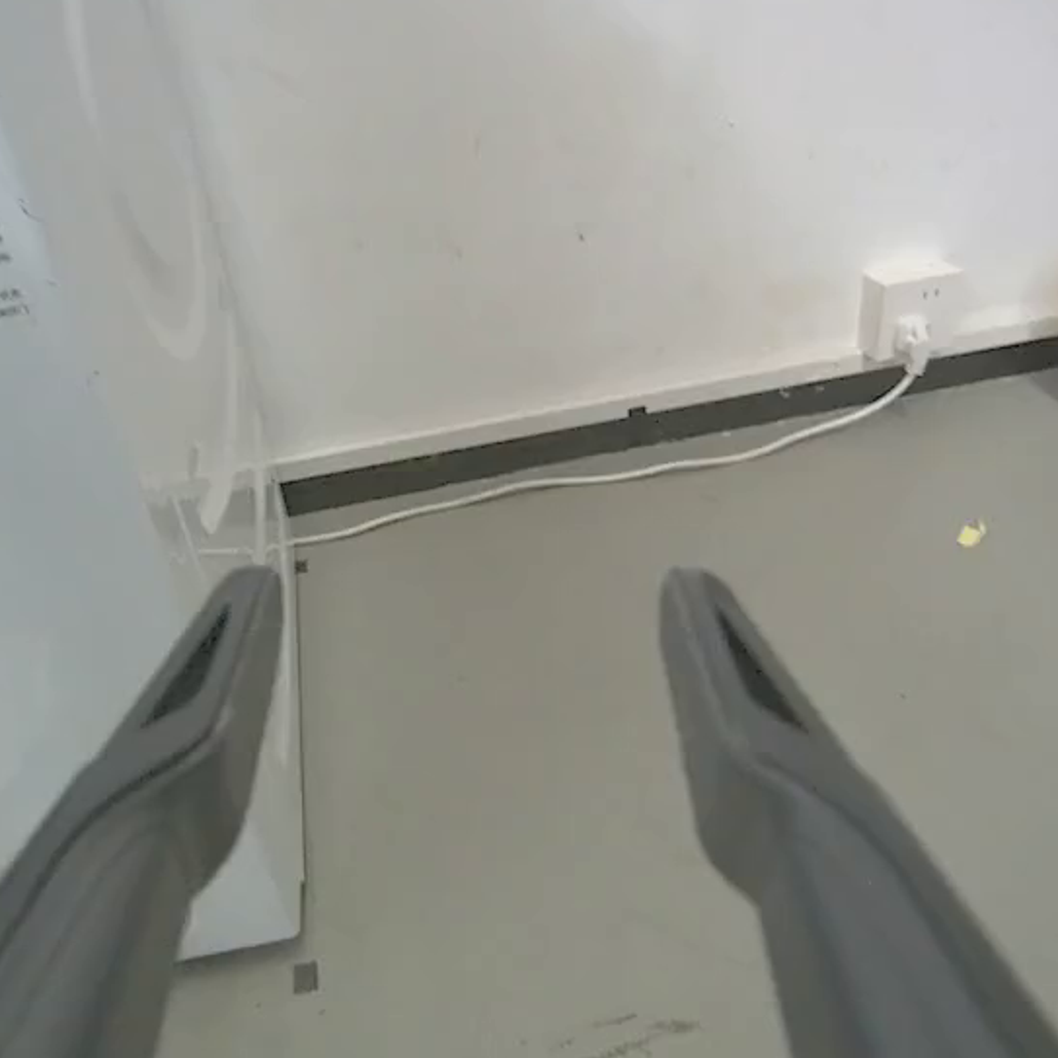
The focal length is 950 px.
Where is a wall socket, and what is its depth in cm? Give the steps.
Position in the image: (912, 283)
Edges: (860, 310), (965, 310)
Apparent span = 965 − 860 = 105 px
Real span ≈ 11.5 cm
Depth = focal length × real span ÷ apparent span = 950 × 11.5 ÷ 105 = 104.0 cm
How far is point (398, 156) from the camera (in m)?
0.857
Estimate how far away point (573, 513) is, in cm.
98.4
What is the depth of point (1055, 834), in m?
0.614
